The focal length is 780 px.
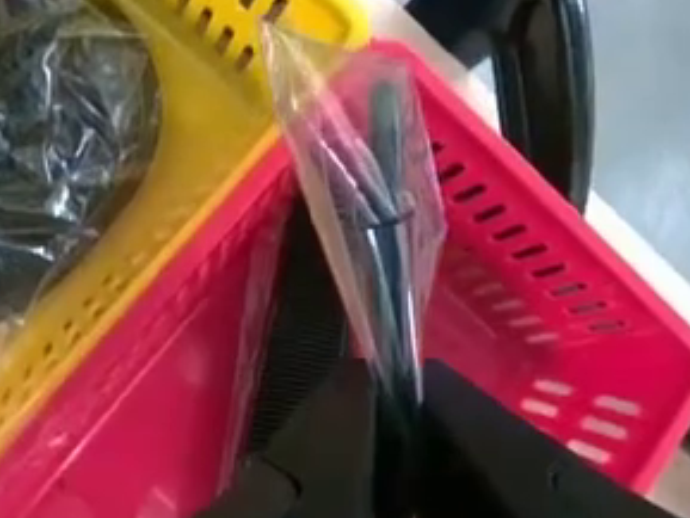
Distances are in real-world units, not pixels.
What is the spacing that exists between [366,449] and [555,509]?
0.020 m

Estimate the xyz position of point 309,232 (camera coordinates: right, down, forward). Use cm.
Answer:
(-0.9, -0.7, 19.4)

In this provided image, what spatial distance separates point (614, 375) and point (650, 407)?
0.52 inches

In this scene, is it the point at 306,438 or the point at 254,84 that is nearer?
the point at 306,438

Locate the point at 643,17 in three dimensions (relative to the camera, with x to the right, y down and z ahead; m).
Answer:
(0.505, -0.409, 1.313)

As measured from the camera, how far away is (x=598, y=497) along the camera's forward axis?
66 mm

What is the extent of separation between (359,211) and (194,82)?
0.361 ft

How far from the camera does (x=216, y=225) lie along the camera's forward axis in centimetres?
15.0

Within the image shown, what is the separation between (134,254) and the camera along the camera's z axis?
18.9 centimetres

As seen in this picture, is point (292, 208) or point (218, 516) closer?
point (218, 516)

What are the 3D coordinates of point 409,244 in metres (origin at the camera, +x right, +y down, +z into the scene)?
(0.009, -0.002, 0.109)

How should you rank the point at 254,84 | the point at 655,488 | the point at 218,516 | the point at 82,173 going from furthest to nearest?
1. the point at 655,488
2. the point at 254,84
3. the point at 82,173
4. the point at 218,516

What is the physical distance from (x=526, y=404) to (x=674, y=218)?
118.8 cm

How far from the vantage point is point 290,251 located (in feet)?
0.634

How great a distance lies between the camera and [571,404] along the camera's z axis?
207mm

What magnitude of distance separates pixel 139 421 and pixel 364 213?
0.111 m

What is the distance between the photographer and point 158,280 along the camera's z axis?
0.146m

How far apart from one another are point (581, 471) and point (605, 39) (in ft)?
4.388

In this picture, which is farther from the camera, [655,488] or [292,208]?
[655,488]

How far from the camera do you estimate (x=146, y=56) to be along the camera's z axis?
0.192 m

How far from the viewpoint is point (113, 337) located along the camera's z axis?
142mm

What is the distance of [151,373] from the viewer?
0.195 m

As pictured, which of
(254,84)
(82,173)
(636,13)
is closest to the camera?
(82,173)
